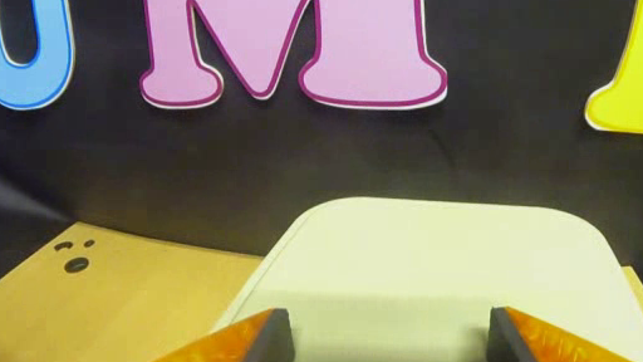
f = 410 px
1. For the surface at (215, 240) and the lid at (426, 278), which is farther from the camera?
surface at (215, 240)
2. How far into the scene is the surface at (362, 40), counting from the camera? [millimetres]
348
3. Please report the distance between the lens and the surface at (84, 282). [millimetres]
608
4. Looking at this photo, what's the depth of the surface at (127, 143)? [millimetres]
517
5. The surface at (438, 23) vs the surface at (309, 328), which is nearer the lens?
surface at (309, 328)
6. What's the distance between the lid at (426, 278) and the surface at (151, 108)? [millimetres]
404
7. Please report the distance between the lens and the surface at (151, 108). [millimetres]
461
